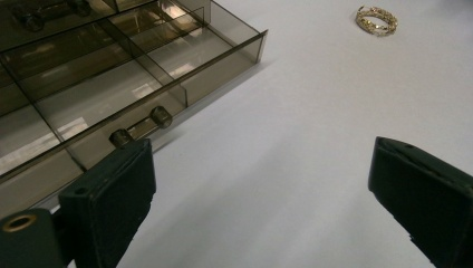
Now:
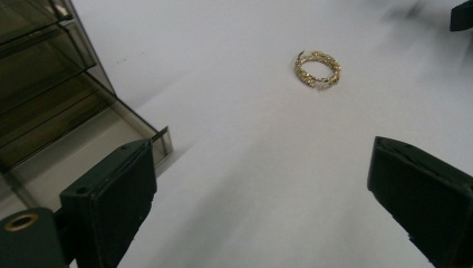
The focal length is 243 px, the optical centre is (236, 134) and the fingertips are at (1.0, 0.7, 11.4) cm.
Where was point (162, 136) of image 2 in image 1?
[262, 37]
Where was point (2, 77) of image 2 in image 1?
out of view
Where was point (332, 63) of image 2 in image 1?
[388, 18]
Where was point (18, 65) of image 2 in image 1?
out of view
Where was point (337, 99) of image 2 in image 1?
[394, 45]
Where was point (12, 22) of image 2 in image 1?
out of view
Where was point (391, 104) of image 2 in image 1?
[444, 52]
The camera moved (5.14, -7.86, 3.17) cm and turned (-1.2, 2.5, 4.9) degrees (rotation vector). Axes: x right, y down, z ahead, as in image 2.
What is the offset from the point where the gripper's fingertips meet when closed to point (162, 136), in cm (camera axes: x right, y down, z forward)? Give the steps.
Match in image 1: (262, 37)
Lens distortion: small
Corrected for the turn = (262, 37) rotated by (1.2, -2.5, -4.9) degrees = (243, 30)
Disparity in y = 30 − 136 = -106 px
Pixels from centre = 30 − 134 = -104 px
Depth = (focal length × move down − pixels from centre × move ahead) ÷ disparity = (243 × (-7.86) − (-104) × 3.17) ÷ (-106) = (-1909.98 − (-329.68)) ÷ (-106) = -1580.3 ÷ (-106) = 14.9 cm
Right of the camera = (x − centre x) × depth ÷ focal length = (162 − 236) × 14.9 ÷ 243 = -4.5 cm
Down from the camera = (y − centre y) × depth ÷ focal length = (136 − 134) × 14.9 ÷ 243 = 0.1 cm
Offset = (right, down, depth) − fingertips = (-4.5, 0.1, 14.9) − (1.0, 0.7, 11.4) = (-5.5, -0.6, 3.5) cm
Between the fingers? no
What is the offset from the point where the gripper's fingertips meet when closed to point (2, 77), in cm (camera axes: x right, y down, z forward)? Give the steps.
Match in image 1: out of view, so can't triangulate
Depth ≈ 12.6 cm
Right of the camera = (x − centre x) × depth ÷ focal length = (2 − 236) × 12.6 ÷ 243 = -12.1 cm
Down from the camera = (y − centre y) × depth ÷ focal length = (77 − 134) × 12.6 ÷ 243 = -3.0 cm
Offset = (right, down, depth) − fingertips = (-12.1, -3.0, 12.6) − (1.0, 0.7, 11.4) = (-13.1, -3.7, 1.2) cm
Between the fingers? no
